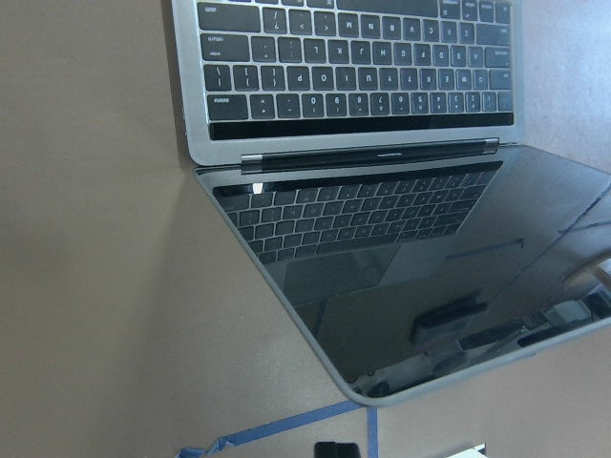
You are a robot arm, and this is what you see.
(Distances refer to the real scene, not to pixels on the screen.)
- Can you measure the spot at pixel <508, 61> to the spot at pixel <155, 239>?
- Approx. 33.5 cm
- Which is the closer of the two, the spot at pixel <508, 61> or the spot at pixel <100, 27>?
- The spot at pixel <100, 27>
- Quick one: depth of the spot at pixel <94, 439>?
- Approx. 28.4 cm
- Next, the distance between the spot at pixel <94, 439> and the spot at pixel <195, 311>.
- Approx. 10.1 cm
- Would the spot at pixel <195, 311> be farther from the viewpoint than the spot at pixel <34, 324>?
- Yes
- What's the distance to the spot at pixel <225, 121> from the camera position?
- Approx. 29.1 cm
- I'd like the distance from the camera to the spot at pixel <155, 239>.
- Approx. 28.8 cm
